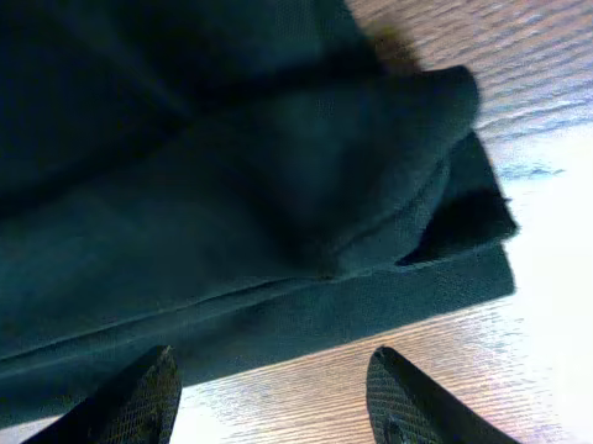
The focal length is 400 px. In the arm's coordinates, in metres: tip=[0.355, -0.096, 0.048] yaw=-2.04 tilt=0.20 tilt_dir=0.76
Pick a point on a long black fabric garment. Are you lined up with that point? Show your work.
Long black fabric garment: pixel (172, 176)
Where the gripper would land: (299, 271)
Error right in the image ~ -0.046 m
Error up in the image ~ 0.031 m
Image right, in the arm's axes = (cos(yaw), sin(yaw)) = (cos(-2.04), sin(-2.04)) = (-0.452, -0.892)
Image up, in the arm's axes = (-sin(yaw), cos(yaw)) = (0.892, -0.452)
Move = error right * image right + error up * image up = -0.046 * (-0.452, -0.892) + 0.031 * (0.892, -0.452) = (0.048, 0.027) m
Target = tip + move = (0.355, -0.096) + (0.048, 0.027) = (0.403, -0.069) m
Distance to move = sqrt(0.048**2 + 0.027**2) = 0.055 m
Lined up (within 0.02 m)? 0.055 >= 0.02, so no
